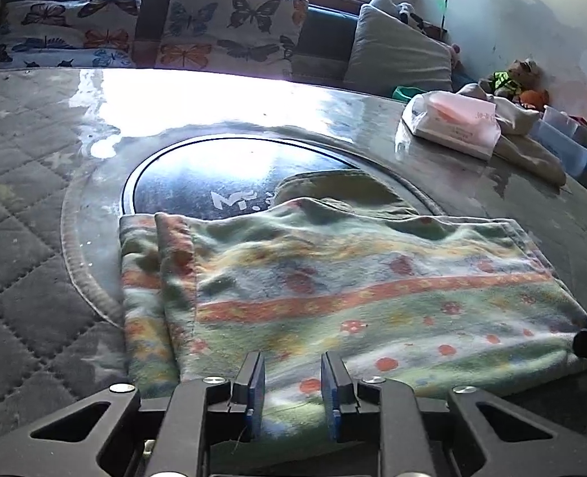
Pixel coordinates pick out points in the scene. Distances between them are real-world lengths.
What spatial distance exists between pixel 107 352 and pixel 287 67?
1807mm

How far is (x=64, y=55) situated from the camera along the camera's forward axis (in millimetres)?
1338

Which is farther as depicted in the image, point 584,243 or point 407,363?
point 584,243

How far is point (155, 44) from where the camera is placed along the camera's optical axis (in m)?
1.597

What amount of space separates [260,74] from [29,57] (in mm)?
979

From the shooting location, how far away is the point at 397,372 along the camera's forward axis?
171 millimetres

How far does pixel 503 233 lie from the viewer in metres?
0.327

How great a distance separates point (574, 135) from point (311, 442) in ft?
5.856

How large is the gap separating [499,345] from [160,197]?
0.778 ft

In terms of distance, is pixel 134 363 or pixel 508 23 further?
pixel 508 23

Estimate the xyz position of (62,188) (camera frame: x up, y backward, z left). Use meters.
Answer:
(0.038, -0.265, 0.163)

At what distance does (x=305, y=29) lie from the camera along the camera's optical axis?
182.3cm

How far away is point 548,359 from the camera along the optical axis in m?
0.206

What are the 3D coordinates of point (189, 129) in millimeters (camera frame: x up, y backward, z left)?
(106, -389, 100)

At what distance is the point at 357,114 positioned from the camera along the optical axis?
548 mm

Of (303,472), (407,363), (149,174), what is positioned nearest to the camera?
(303,472)

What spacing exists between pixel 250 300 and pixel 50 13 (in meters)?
1.751

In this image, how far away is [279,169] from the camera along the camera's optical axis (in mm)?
358

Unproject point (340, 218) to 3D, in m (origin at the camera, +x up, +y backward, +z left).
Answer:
(0.013, -0.275, -0.031)

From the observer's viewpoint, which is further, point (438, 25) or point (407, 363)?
point (438, 25)

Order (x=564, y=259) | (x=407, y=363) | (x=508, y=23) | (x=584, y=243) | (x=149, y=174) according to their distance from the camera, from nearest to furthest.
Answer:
(x=407, y=363), (x=149, y=174), (x=564, y=259), (x=584, y=243), (x=508, y=23)

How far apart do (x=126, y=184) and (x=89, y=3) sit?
5.207 ft

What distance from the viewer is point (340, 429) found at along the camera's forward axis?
3.86 inches
